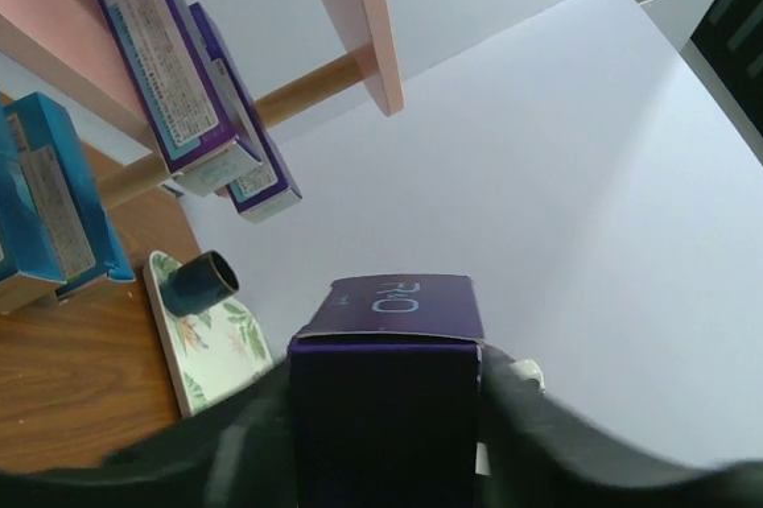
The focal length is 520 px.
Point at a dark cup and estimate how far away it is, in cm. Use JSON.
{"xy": [199, 283], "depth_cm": 63.4}
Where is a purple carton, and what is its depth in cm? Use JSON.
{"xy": [384, 364], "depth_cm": 10.5}
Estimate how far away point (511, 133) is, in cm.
91.3
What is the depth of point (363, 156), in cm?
93.8
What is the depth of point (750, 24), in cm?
247.3
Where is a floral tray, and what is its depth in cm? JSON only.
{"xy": [217, 351], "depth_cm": 71.8}
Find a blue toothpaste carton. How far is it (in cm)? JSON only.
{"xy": [53, 160], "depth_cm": 43.5}
